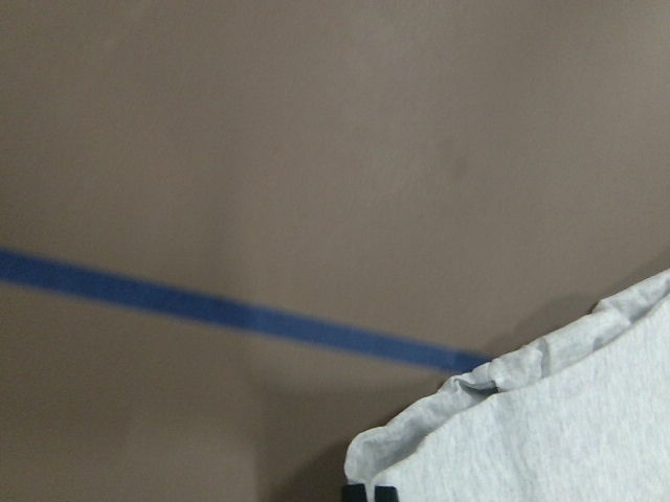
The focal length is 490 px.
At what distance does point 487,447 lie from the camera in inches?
7.92

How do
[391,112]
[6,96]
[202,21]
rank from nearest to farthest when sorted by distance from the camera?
[6,96], [202,21], [391,112]

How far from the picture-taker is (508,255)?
9.06 inches

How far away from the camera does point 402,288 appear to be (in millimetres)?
208

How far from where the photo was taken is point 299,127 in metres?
0.199

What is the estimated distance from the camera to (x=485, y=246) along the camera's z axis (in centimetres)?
22.6

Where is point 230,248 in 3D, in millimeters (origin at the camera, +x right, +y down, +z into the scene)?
(-39, -2, 184)

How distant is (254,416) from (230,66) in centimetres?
13.5

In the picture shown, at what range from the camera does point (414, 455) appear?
0.625 feet

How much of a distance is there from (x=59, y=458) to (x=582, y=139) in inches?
10.86

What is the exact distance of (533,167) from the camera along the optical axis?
9.58 inches

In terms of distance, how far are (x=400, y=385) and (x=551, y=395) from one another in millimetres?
69

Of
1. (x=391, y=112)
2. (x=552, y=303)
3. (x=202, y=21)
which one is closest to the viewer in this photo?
(x=202, y=21)

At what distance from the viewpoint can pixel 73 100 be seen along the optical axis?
0.169 meters

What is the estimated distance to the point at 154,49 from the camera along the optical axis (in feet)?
0.594

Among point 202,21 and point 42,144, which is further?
point 202,21

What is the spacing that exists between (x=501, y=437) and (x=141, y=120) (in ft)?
0.622

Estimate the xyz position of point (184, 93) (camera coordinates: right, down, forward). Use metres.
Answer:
(-0.057, -0.061, 0.184)

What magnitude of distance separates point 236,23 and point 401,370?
0.513 ft

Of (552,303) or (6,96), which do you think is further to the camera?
(552,303)

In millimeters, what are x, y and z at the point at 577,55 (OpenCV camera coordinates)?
(132, -108, 266)

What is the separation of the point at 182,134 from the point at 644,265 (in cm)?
24.7

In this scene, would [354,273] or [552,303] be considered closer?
[354,273]
